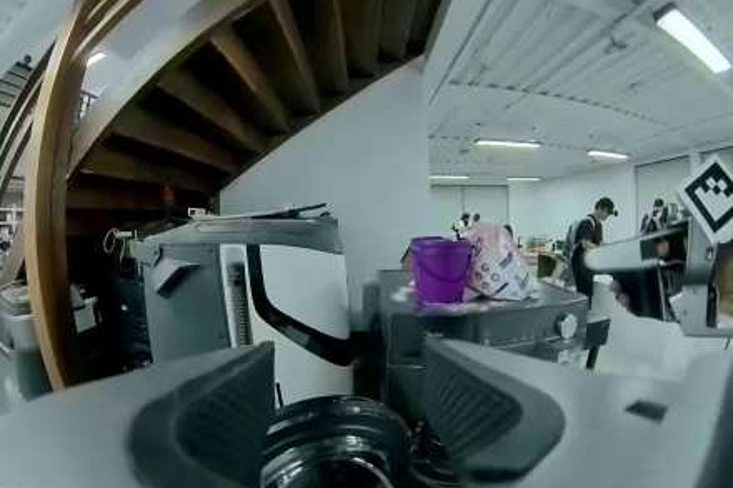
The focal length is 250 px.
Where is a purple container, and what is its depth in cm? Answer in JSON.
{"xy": [440, 262], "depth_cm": 60.7}
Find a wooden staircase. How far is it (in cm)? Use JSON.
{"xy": [310, 25], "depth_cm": 110.3}
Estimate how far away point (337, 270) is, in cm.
77.0
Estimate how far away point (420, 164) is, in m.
2.022
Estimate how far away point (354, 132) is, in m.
1.950
